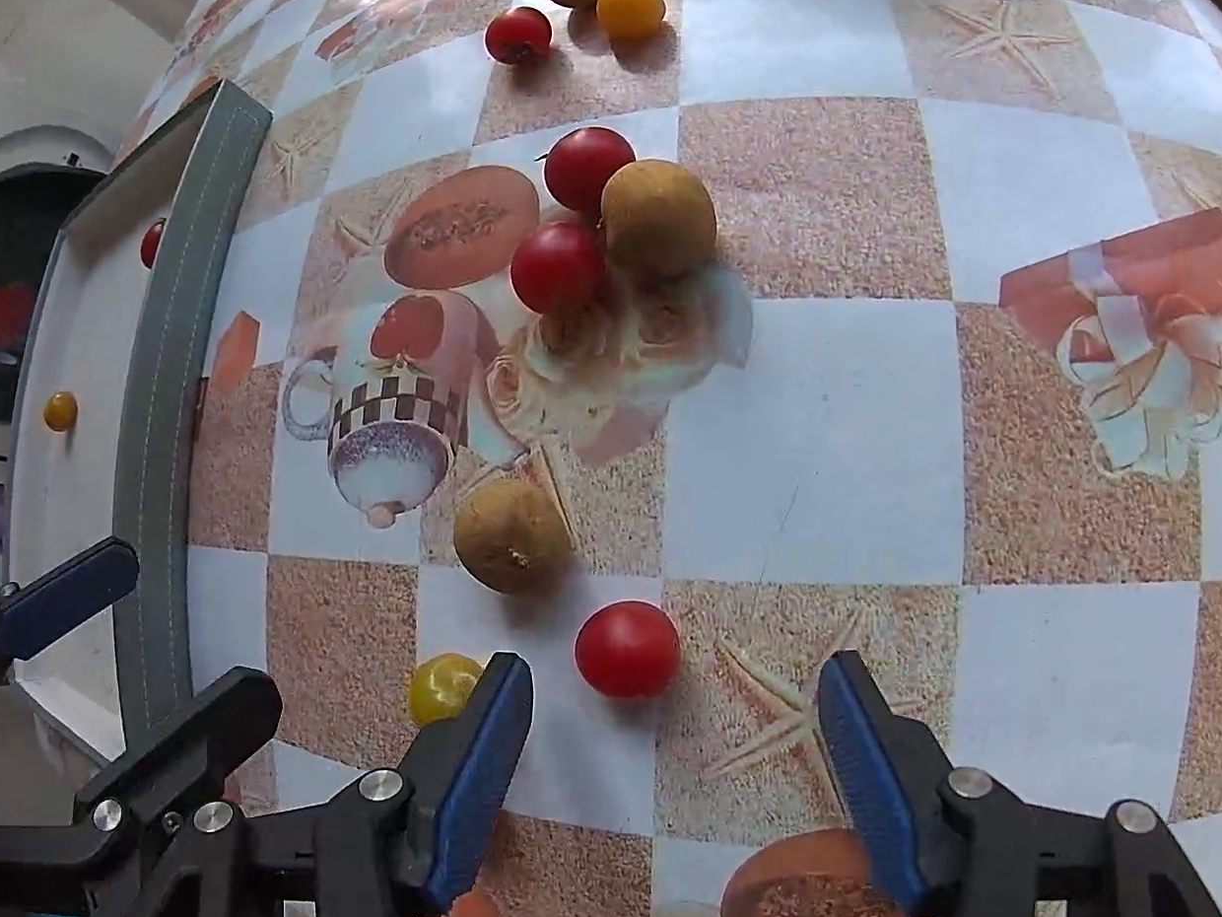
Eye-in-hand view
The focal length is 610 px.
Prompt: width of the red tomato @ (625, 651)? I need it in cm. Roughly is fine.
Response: 2

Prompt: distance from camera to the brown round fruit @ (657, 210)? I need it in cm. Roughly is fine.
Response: 12

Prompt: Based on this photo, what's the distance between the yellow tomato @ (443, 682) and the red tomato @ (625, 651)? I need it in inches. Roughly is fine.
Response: 2

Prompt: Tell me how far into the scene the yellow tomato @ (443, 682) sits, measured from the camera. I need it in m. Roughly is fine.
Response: 0.13

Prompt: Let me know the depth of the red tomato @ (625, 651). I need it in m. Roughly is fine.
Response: 0.12

